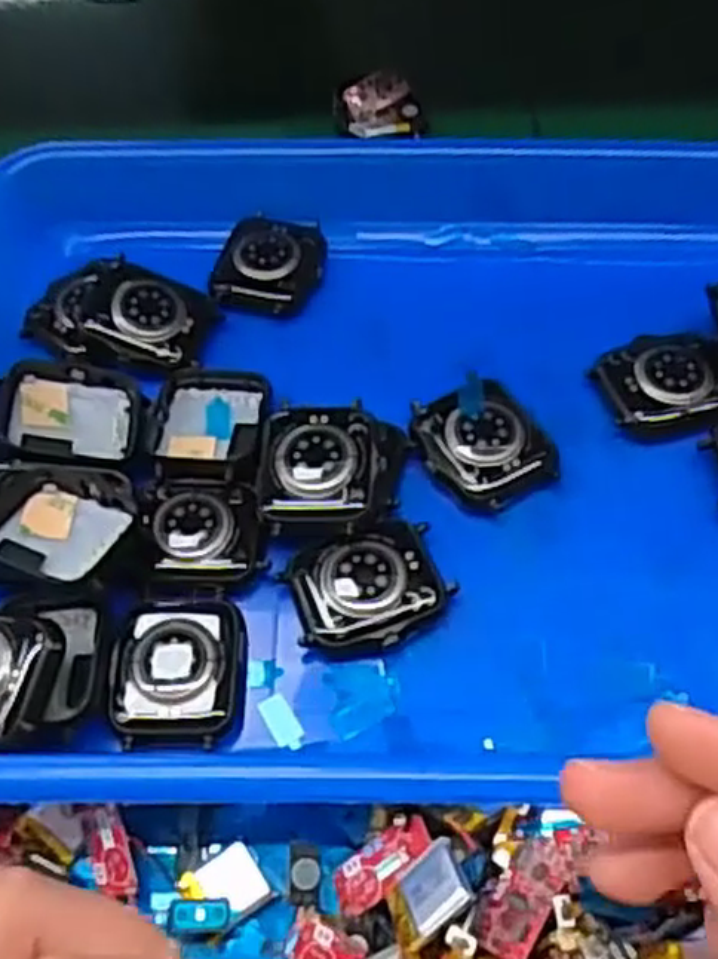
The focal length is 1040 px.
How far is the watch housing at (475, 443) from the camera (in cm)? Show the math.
Endpoints: (469, 375), (531, 493)
Physical span ≈ 4.2 cm
Span in pixels = sqrt((531 - 469)^2 + (493 - 375)^2) = 133 px
Depth = focal length * physical span / span in pixels = 1040 * 4.2 / 133 = 32.8 cm
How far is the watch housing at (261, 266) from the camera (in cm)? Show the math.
Endpoints: (213, 266), (324, 266)
Physical span ≈ 4.0 cm
Span in pixels = 324 - 213 = 111 px
Depth = focal length * physical span / span in pixels = 1040 * 4.0 / 111 = 37.5 cm
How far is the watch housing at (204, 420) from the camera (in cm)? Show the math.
Endpoints: (157, 410), (268, 410)
Physical span ≈ 3.6 cm
Span in pixels = 268 - 157 = 111 px
Depth = focal length * physical span / span in pixels = 1040 * 3.6 / 111 = 33.7 cm
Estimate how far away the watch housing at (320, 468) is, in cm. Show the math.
Endpoints: (320, 407), (320, 530)
Physical span ≈ 3.8 cm
Span in pixels = 530 - 407 = 123 px
Depth = focal length * physical span / span in pixels = 1040 * 3.8 / 123 = 32.1 cm
